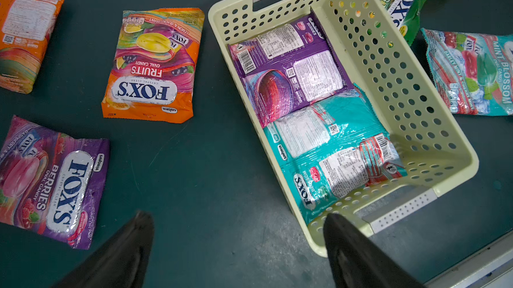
| wrist cam up-down from the gripper axis to the basket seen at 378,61 | 2.9 centimeters up |
| left or right from the jaws to the teal candy bag seen at 331,144 | right |
| lateral correction for the basket | right |
| forward TCP travel left to the teal candy bag seen at 331,144 | 15.4 centimeters |
